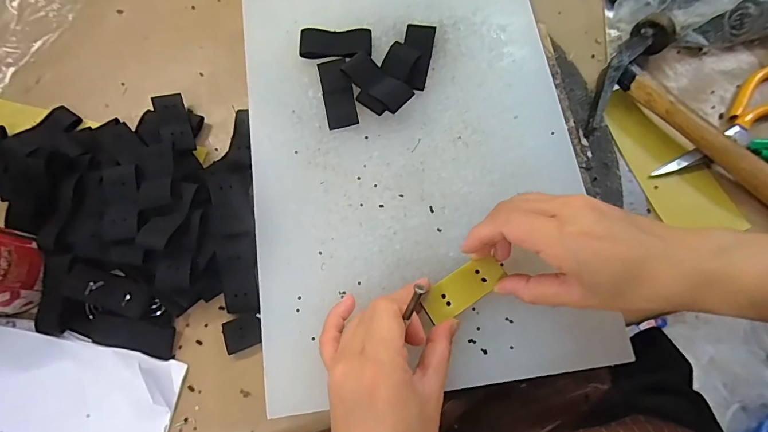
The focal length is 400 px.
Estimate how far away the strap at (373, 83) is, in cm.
32.5
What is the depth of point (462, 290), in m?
0.279
